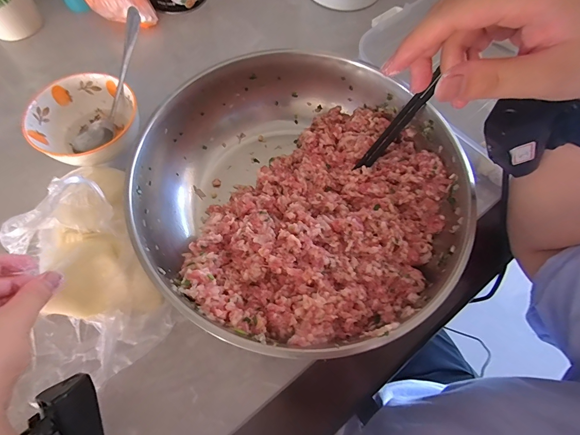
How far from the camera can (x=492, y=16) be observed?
0.501ft

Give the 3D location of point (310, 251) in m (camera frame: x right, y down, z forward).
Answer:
(0.018, 0.030, 0.280)

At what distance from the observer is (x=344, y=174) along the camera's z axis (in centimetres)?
33.8

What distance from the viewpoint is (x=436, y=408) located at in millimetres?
281

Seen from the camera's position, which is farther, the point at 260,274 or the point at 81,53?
the point at 81,53

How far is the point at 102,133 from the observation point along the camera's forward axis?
34.8 cm

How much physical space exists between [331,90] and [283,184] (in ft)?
0.448

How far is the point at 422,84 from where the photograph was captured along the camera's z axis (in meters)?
0.202

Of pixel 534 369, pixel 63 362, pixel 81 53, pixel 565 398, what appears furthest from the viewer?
pixel 534 369

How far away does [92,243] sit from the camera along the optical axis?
26.7cm

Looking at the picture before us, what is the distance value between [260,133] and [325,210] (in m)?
0.149

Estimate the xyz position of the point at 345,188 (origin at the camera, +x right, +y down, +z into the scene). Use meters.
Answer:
(0.057, -0.030, 0.325)

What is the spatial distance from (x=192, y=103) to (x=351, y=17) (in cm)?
30.7

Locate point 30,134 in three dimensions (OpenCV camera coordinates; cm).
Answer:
(-26.6, -8.5, 31.3)

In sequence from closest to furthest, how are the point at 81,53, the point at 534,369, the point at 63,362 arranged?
1. the point at 63,362
2. the point at 81,53
3. the point at 534,369

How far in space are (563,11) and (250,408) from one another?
13.10 inches

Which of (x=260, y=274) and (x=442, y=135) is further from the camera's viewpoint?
(x=442, y=135)

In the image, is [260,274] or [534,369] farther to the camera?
[534,369]

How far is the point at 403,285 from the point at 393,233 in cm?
4.7

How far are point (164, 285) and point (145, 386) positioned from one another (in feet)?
0.367

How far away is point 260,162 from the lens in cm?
37.9

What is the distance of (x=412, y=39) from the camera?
0.168 metres

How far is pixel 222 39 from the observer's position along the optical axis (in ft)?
1.543
